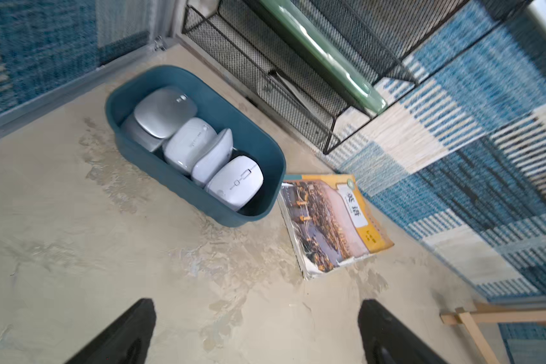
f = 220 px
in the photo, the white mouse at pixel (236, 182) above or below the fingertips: above
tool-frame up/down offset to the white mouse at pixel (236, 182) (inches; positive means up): -1.8
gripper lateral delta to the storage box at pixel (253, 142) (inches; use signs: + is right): -0.4
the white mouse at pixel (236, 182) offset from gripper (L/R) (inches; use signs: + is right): -1.3
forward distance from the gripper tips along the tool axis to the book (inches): 10.8
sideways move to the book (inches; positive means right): 6.0
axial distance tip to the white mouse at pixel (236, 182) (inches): 8.5
